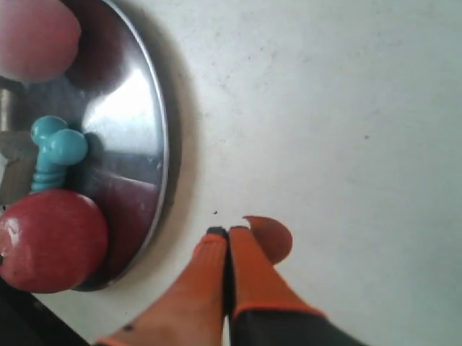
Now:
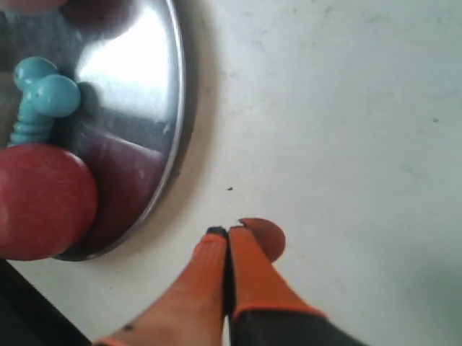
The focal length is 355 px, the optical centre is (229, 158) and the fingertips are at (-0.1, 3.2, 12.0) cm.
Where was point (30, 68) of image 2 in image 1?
[44, 126]
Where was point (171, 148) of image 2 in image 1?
[162, 179]
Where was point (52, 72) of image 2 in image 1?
[62, 127]
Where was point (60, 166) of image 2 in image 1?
[73, 207]
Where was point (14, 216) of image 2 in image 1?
[36, 254]
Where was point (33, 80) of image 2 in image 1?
[47, 135]
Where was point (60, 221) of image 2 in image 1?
[75, 255]
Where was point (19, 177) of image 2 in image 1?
[39, 220]
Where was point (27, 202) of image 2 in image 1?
[46, 240]
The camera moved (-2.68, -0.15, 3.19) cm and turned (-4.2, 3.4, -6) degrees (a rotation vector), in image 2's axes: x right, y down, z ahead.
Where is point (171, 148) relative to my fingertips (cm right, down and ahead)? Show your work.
In image 1: (162, 179)
Lens distortion: small
Without the rotation = (162, 179) rotated by (4.2, -3.4, 6) degrees = (140, 145)
Parallax in x = 140 - 171 = -31 px
Pixels from centre = 140 - 229 = -89 px
Depth = (focal length × move right - pixels from centre × move ahead) / parallax = (355 × (-2.68) - (-89) × 3.19) / (-31) = (-951.4 - (-283.91)) / (-31) = -667.49 / (-31) = 21.5 cm
Right of the camera = (x - centre x) × depth / focal length = (171 - 229) × 21.5 / 355 = -3.5 cm
Down from the camera = (y - centre y) × depth / focal length = (148 - 158) × 21.5 / 355 = -0.6 cm
Offset = (right, down, depth) - fingertips = (-3.5, -0.6, 21.5) - (-0.1, 3.2, 12.0) = (-3.4, -3.8, 9.5) cm
If I closed now, would that point be between the fingertips? no
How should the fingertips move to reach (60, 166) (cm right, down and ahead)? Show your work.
In image 1: (73, 207)
Lens distortion: small
Without the rotation = (73, 207) rotated by (4.2, -3.4, 6) degrees = (45, 164)
Parallax in x = 45 - 60 = -15 px
Pixels from centre = 45 - 229 = -184 px
Depth = (focal length × move right - pixels from centre × move ahead) / parallax = (355 × (-2.68) - (-184) × 3.19) / (-15) = (-951.4 - (-586.96)) / (-15) = -364.44 / (-15) = 24.3 cm
Right of the camera = (x - centre x) × depth / focal length = (60 - 229) × 24.3 / 355 = -11.6 cm
Down from the camera = (y - centre y) × depth / focal length = (166 - 158) × 24.3 / 355 = 0.5 cm
Offset = (right, down, depth) - fingertips = (-11.6, 0.5, 24.3) - (-0.1, 3.2, 12.0) = (-11.5, -2.7, 12.3) cm
If I closed now, would that point be between the fingertips? no
